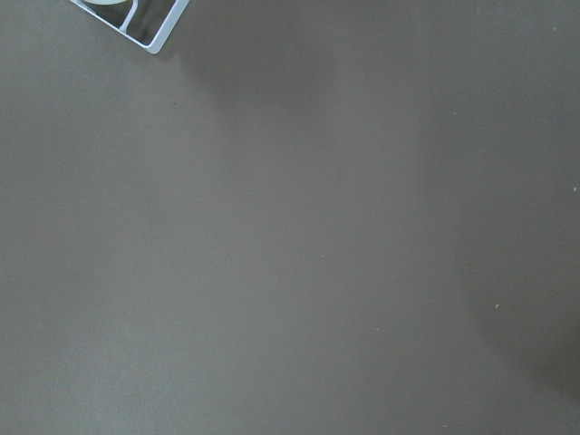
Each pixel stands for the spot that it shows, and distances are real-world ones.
1. distance the spot at x=134, y=277 and the spot at x=198, y=316
A rough figure will do.
The estimated distance from the spot at x=198, y=316 to the spot at x=134, y=277 is 6 cm.
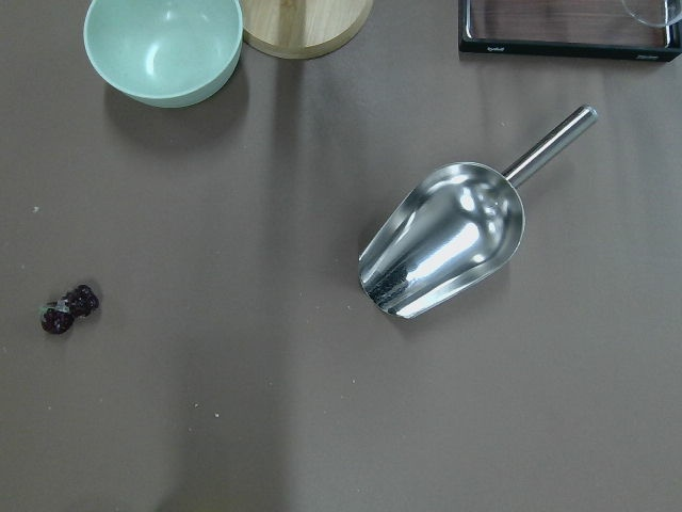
2. distance the spot at x=345, y=100 and the spot at x=232, y=313
A rough figure will do.
The estimated distance from the spot at x=232, y=313 to the spot at x=345, y=100 is 22 cm.
